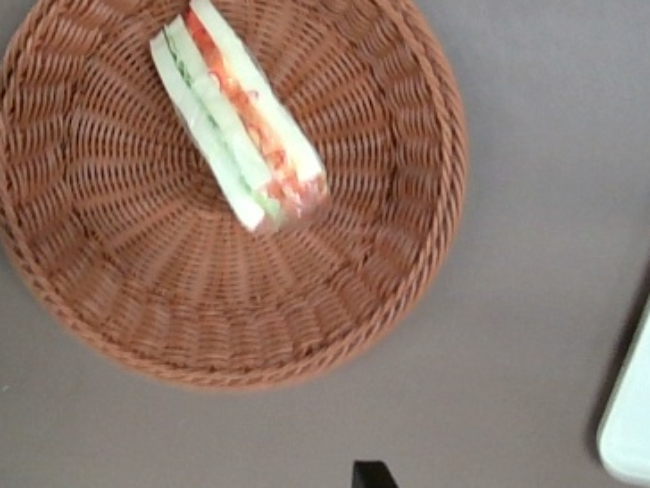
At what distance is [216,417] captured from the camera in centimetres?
52.7

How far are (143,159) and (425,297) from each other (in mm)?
223

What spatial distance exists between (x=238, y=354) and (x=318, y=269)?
8.0 centimetres

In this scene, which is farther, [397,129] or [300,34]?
[397,129]

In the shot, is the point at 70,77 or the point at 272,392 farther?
the point at 272,392

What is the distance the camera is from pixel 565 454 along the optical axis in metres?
0.565

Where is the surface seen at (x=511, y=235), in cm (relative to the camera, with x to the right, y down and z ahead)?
(13.0, -0.7, 50.5)

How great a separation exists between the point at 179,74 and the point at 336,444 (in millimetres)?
308

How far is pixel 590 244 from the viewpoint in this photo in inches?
20.20

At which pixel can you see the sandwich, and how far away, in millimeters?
[234,115], 364 millimeters

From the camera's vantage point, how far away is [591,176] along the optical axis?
498mm

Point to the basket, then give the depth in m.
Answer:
[409, 147], 0.452 m

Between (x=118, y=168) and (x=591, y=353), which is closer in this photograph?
(x=118, y=168)

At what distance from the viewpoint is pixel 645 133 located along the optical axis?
1.614 feet

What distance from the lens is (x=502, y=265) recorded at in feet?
1.678

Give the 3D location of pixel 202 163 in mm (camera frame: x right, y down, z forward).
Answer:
(-81, -53, 449)

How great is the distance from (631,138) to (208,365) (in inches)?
12.85

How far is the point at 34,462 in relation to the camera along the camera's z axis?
0.524 m

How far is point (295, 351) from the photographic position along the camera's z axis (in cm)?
46.7
